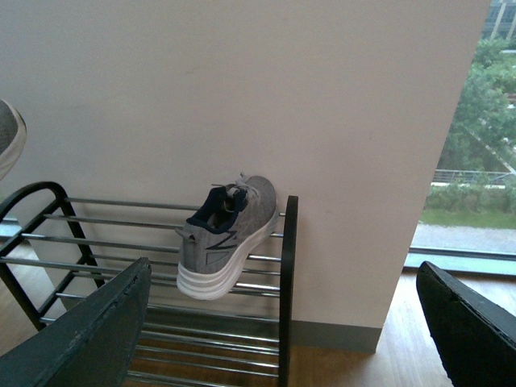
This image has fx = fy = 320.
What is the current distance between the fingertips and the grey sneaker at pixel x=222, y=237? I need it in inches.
~13.7 in
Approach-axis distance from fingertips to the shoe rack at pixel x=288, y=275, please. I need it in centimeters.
~25.2 cm
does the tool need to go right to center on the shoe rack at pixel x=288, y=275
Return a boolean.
true
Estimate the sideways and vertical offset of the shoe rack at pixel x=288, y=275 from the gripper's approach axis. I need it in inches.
1.3 in to the right, then 9.6 in down
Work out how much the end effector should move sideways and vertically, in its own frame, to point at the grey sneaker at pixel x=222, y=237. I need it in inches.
2.3 in to the left, then 7.8 in down
